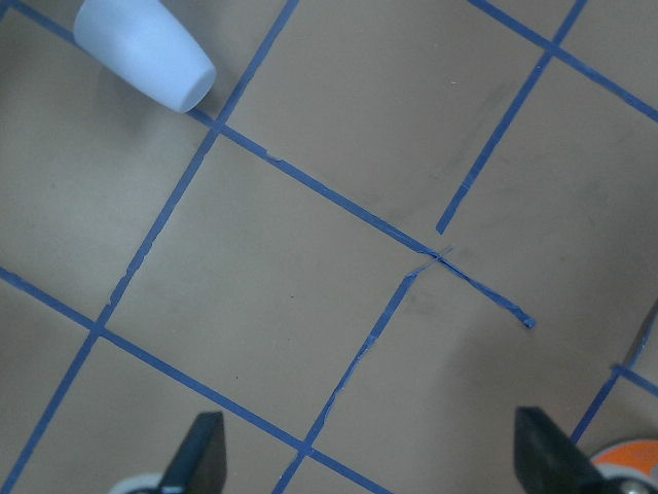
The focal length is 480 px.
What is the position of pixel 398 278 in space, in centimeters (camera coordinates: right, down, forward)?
(6.9, 3.0, 48.5)

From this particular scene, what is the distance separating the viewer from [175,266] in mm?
481

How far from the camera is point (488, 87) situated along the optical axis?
0.476 metres

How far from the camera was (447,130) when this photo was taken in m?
0.477

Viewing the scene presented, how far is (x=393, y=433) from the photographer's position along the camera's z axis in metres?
0.494

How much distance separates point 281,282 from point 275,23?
25.7 cm

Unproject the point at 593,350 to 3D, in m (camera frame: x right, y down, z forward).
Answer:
(0.272, 0.105, 0.492)

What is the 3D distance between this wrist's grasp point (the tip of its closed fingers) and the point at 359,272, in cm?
32.6

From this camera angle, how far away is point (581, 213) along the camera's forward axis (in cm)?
48.4

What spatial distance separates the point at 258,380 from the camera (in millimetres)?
489

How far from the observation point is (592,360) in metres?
0.492

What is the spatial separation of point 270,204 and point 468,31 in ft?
0.854

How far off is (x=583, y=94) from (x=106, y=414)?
58.3 cm

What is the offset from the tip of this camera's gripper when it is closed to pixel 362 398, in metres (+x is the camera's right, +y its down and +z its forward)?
(0.021, 0.097, 0.331)

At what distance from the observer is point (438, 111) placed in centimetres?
47.6

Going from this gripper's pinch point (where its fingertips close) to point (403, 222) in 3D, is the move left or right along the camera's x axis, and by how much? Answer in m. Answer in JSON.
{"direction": "right", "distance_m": 0.062}

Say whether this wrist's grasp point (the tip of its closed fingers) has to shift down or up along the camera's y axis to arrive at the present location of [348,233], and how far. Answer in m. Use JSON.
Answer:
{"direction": "up", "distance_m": 0.073}

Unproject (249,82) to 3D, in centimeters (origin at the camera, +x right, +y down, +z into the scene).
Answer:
(-8.0, -16.4, 47.4)

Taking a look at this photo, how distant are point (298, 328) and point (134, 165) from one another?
0.232 metres

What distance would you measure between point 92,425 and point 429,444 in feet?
1.143

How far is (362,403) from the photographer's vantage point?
0.491 meters

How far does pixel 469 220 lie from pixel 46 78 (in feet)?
1.457
